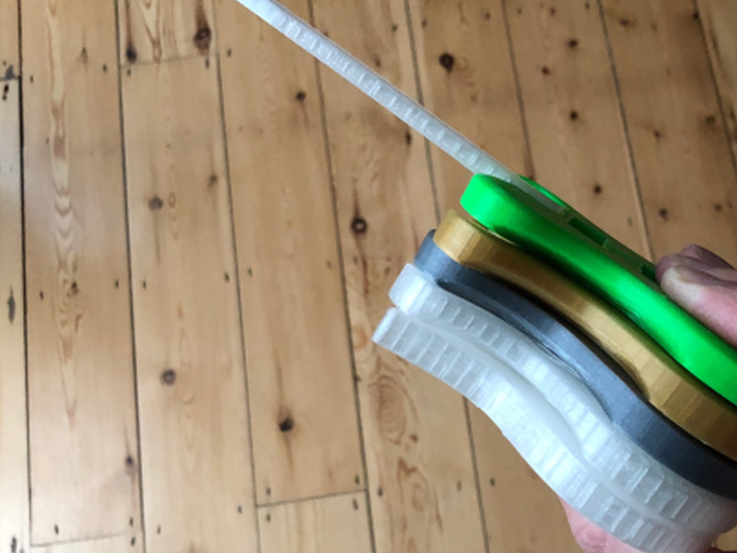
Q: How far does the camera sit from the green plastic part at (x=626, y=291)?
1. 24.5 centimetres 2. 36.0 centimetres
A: 1
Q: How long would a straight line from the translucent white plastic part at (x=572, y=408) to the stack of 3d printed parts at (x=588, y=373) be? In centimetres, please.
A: 0.9 centimetres.
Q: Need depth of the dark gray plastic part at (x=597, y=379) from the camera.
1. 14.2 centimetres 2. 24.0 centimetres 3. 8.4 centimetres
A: 2
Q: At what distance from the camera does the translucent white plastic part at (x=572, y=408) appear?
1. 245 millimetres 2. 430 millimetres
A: 1
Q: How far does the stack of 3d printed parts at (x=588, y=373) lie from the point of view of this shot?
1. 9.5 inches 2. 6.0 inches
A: 1
